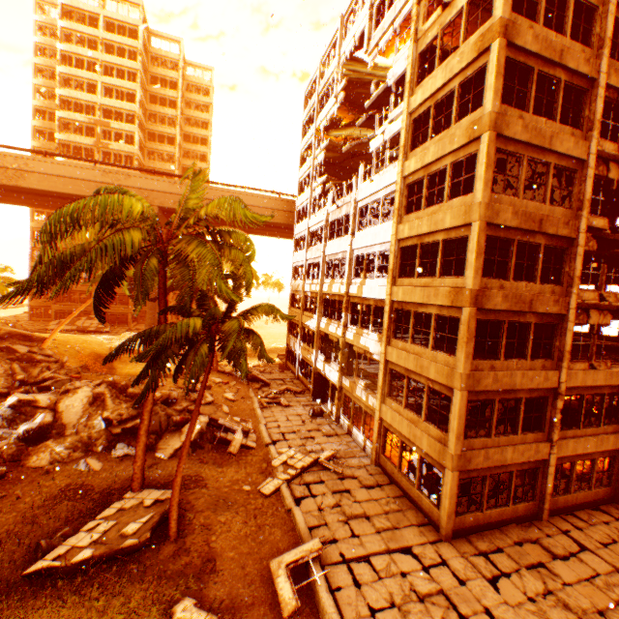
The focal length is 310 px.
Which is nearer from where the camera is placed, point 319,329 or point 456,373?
point 456,373

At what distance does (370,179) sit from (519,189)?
885 centimetres

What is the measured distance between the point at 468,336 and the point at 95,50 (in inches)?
2593

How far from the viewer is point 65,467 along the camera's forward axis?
13.6 meters

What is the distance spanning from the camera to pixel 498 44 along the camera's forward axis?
1030 cm

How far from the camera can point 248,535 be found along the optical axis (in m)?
11.1

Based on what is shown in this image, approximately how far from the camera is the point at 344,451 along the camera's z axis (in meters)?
17.4

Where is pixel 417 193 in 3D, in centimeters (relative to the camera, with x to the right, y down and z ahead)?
(634, -680, 1820)

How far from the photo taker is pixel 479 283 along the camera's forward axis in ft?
36.3

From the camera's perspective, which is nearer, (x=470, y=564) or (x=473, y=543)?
(x=470, y=564)

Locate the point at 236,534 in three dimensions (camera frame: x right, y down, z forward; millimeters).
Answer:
(-2595, 7992, 11000)

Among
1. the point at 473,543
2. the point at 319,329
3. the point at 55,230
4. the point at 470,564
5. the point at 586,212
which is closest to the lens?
the point at 55,230

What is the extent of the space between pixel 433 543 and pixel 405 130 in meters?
17.7

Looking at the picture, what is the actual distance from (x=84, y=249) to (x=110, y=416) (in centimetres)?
1025

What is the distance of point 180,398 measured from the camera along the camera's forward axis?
2102 cm

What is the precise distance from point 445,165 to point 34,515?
20327mm

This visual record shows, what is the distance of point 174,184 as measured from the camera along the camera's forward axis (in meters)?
32.5

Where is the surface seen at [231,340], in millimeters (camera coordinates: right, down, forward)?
(-2193, 885, 8719)

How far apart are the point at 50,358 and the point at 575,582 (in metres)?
31.4

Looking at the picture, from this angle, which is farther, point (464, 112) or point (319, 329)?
point (319, 329)

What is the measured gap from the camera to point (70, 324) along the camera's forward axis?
43.0 m

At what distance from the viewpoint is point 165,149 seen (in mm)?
51938

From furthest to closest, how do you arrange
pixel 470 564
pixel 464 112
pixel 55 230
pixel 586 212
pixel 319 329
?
pixel 319 329
pixel 464 112
pixel 586 212
pixel 470 564
pixel 55 230
